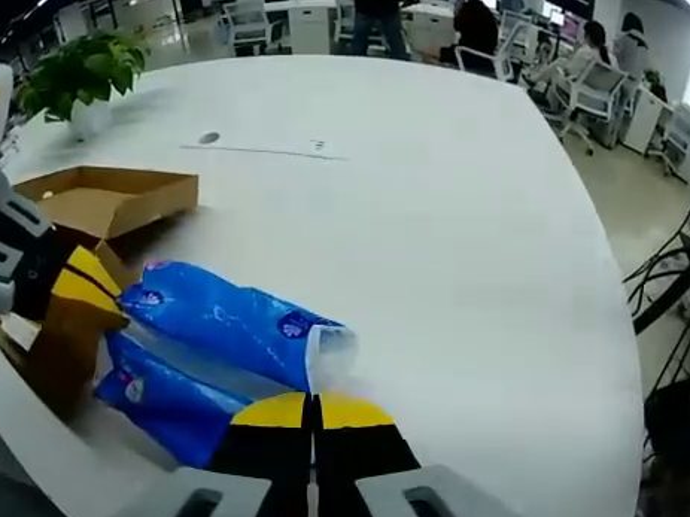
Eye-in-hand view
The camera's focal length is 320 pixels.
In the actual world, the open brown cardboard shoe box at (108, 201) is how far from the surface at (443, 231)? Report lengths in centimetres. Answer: 45.3
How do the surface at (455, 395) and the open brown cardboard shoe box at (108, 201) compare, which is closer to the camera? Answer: surface at (455, 395)
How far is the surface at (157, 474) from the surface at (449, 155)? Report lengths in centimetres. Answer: 55.5
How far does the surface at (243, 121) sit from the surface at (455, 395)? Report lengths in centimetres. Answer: 57.6
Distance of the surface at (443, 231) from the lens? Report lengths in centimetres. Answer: 36.1
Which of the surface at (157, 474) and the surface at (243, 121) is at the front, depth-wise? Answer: surface at (157, 474)
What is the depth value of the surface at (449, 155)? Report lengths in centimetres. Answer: 46.8
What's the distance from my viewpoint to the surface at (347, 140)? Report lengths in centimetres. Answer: 49.0
